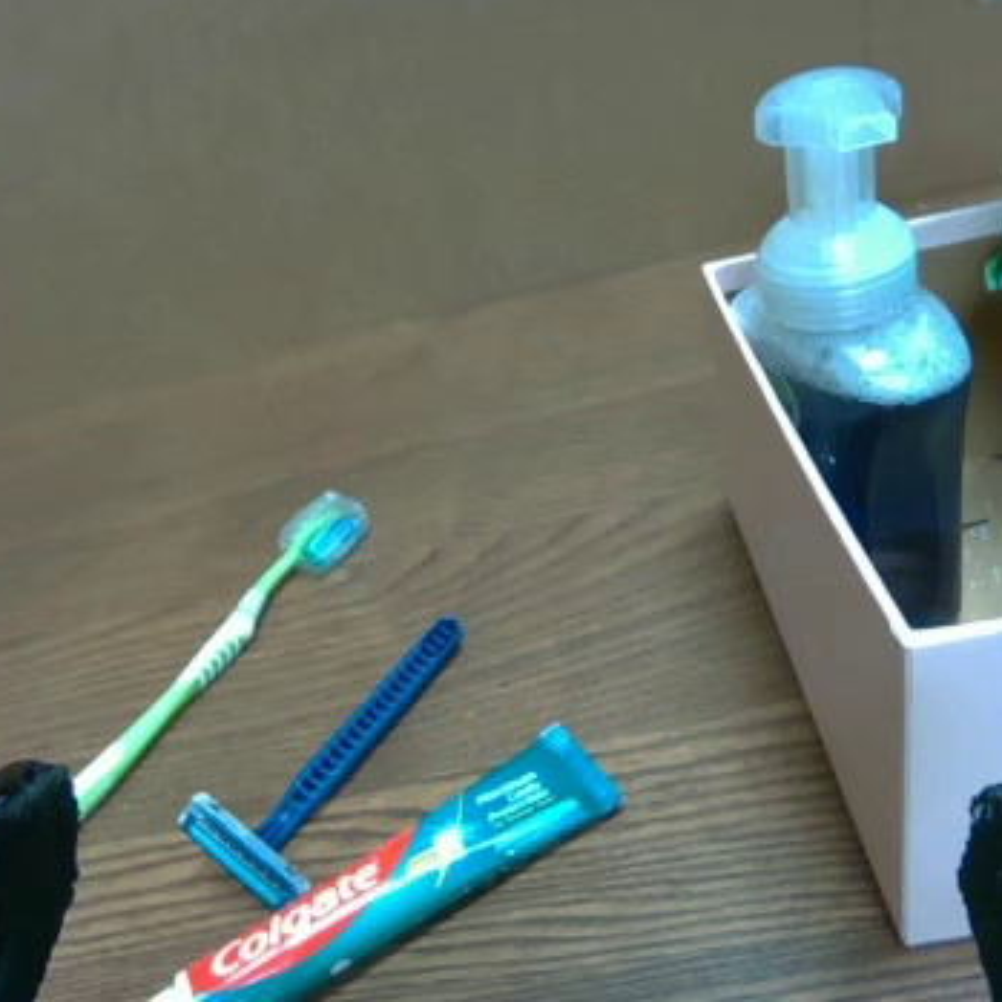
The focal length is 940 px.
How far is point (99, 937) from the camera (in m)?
0.273
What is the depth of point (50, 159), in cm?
52.6
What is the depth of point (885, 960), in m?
0.219
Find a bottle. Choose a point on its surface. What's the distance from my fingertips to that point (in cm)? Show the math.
Where the fingertips would meet: pixel (508, 818), depth ≈ 9.5 cm
Bottle: pixel (862, 351), depth ≈ 24.6 cm
Forward = object depth - fingertip depth = 24.6 - 9.5 = 15.1 cm
Right of the fingertips ≈ 9.2 cm
Down from the fingertips ≈ -7.0 cm
Total distance = sqrt(forward^2 + right^2 + down^2) = sqrt(15.1^2 + 9.2^2 + (-7.0)^2) = 19.0 cm
